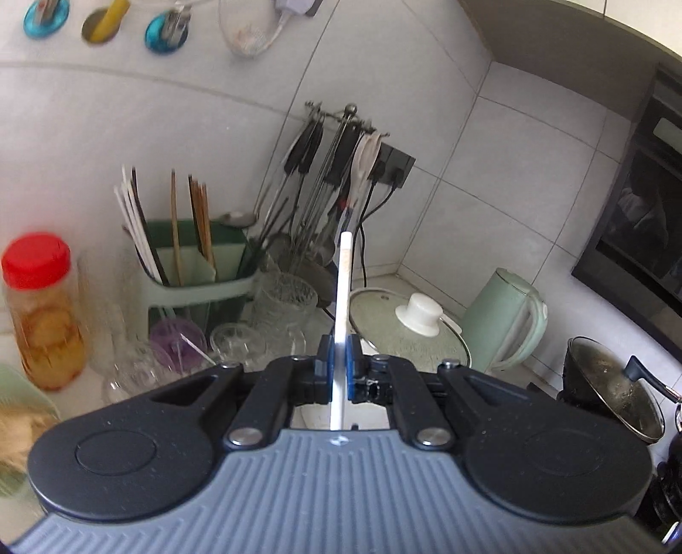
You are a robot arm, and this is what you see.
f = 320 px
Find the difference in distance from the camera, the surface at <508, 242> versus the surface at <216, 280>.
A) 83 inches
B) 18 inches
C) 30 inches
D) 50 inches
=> B)
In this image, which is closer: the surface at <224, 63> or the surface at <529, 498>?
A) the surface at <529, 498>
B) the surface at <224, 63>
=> A)
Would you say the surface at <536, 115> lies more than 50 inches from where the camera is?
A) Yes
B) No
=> B)
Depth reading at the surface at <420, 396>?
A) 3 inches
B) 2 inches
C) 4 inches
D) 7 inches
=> A)
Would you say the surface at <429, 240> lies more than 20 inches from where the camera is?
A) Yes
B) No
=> A)
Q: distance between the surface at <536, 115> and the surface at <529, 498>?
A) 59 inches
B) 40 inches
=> B)
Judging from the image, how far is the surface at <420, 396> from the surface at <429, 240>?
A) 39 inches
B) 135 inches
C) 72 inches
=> A)
